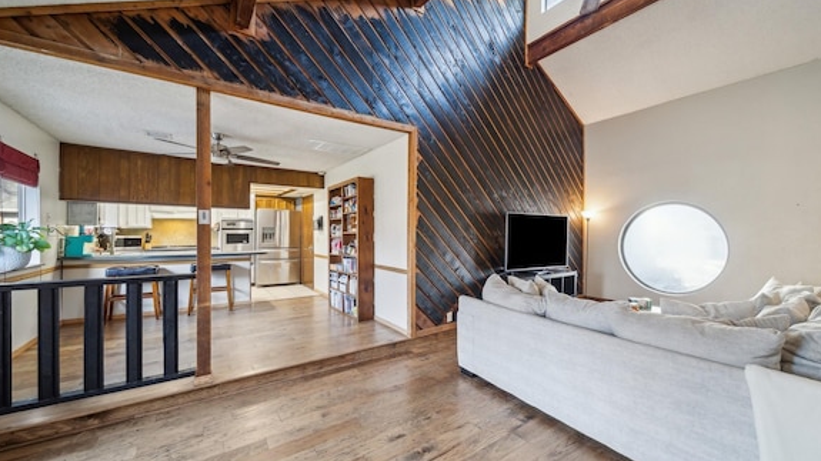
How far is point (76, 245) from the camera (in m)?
4.00
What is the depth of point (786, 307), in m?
1.89
